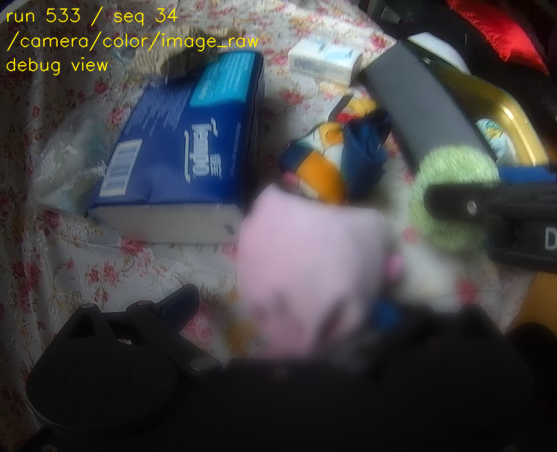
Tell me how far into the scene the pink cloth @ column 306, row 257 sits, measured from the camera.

The estimated depth of the pink cloth @ column 306, row 257 from the camera is 11.6 cm.

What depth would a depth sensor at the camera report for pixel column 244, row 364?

The depth at pixel column 244, row 364 is 6.1 cm.

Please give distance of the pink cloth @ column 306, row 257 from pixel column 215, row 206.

The distance from the pink cloth @ column 306, row 257 to pixel column 215, row 206 is 5.1 cm.

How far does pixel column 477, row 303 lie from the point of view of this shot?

From the lens, pixel column 477, row 303 is about 15.9 cm away.

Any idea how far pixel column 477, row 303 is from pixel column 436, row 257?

Straight-line distance, pixel column 477, row 303 to pixel column 436, row 257: 5.8 cm.

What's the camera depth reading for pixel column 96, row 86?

The camera sees pixel column 96, row 86 at a depth of 24.5 cm.

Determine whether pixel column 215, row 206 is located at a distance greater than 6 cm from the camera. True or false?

True.

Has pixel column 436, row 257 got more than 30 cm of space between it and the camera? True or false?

False.

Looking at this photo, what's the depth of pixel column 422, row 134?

From the look of it, pixel column 422, row 134 is 18.6 cm from the camera.

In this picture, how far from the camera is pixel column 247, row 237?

The distance between the lens and pixel column 247, row 237 is 13.0 cm.

